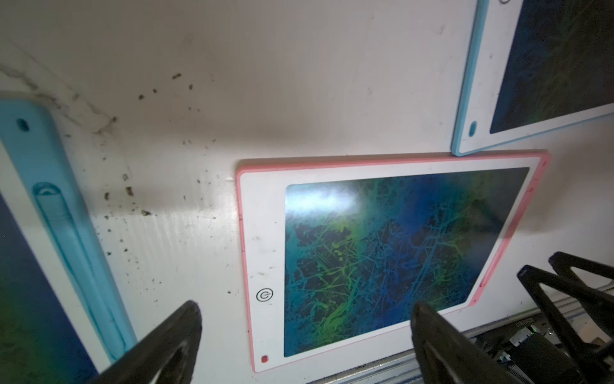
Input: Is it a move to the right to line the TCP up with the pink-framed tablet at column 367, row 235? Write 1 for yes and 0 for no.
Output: 1
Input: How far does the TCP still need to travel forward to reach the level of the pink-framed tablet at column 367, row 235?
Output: 7.9cm or so.
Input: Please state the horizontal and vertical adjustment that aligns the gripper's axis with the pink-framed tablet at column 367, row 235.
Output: Go 5.1cm right and 2.1cm down.
